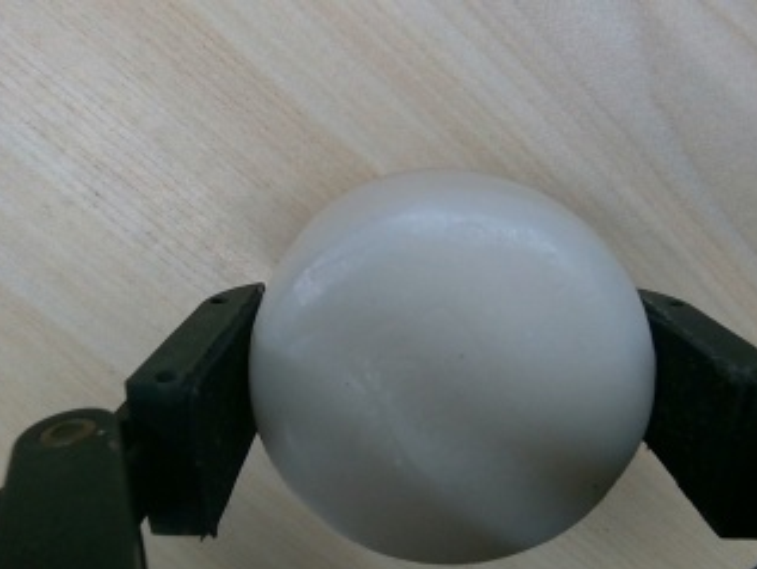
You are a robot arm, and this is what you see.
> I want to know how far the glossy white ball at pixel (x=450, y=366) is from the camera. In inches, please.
2.9 inches
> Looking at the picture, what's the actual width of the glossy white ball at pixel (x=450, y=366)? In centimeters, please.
6.0 centimeters
